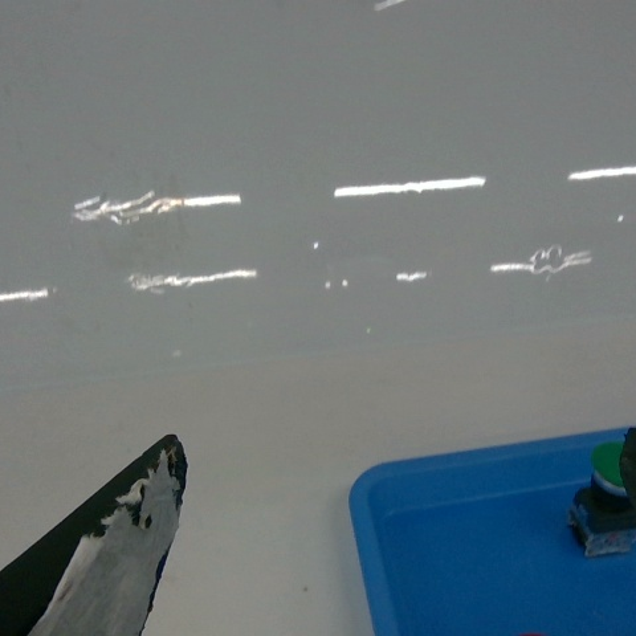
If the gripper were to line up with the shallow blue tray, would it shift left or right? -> Right
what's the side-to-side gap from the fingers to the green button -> 14.7 cm right
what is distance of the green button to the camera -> 33.7 cm
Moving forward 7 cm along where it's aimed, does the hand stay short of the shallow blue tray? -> Yes
